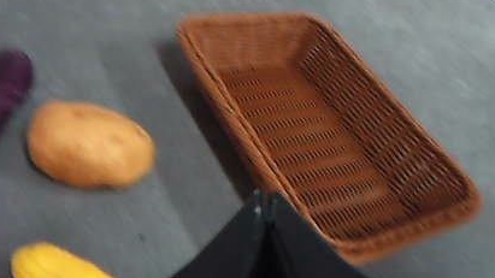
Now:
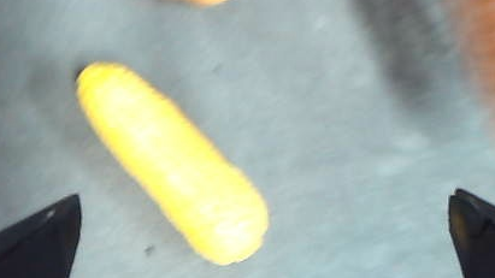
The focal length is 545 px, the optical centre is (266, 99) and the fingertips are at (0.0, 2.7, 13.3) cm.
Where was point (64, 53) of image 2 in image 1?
[1, 249]
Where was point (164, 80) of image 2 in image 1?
[94, 254]
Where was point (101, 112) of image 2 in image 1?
out of view
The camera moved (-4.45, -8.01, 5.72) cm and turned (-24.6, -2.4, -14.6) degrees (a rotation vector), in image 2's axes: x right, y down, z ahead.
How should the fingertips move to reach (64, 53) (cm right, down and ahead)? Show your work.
Match in image 1: (1, 249)
Lens distortion: small
With the camera's turn undone = (1, 249) rotated by (24.6, 2.4, 14.6) degrees = (29, -55)
Disparity in y = -55 - 53 = -108 px
Pixels from centre = -55 - 99 = -154 px
Depth = (focal length * move down - pixels from centre * move ahead) / disparity = (545 * (-8.01) - (-154) * 5.72) / (-108) = (-4365.45 - (-880.88)) / (-108) = -3484.57 / (-108) = 32.3 cm
Right of the camera = (x - centre x) * depth / focal length = (64 - 266) * 32.3 / 545 = -12.0 cm
Down from the camera = (y - centre y) * depth / focal length = (53 - 99) * 32.3 / 545 = -2.7 cm
Offset = (right, down, depth) - fingertips = (-12.0, -2.7, 32.3) - (0.0, 2.7, 13.3) = (-12.0, -5.4, 19.0) cm
Between the fingers? no
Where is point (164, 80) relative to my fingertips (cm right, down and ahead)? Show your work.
Match in image 1: (94, 254)
Lens distortion: small
With the camera's turn undone = (94, 254) rotated by (24.6, 2.4, 14.6) degrees = (118, -27)
Disparity in y = -27 - 80 = -107 px
Pixels from centre = -27 - 99 = -126 px
Depth = (focal length * move down - pixels from centre * move ahead) / disparity = (545 * (-8.01) - (-126) * 5.72) / (-107) = (-4365.45 - (-720.72)) / (-107) = -3644.73 / (-107) = 34.1 cm
Right of the camera = (x - centre x) * depth / focal length = (164 - 266) * 34.1 / 545 = -6.4 cm
Down from the camera = (y - centre y) * depth / focal length = (80 - 99) * 34.1 / 545 = -1.2 cm
Offset = (right, down, depth) - fingertips = (-6.4, -1.2, 34.1) - (0.0, 2.7, 13.3) = (-6.4, -3.9, 20.8) cm
Between the fingers? no
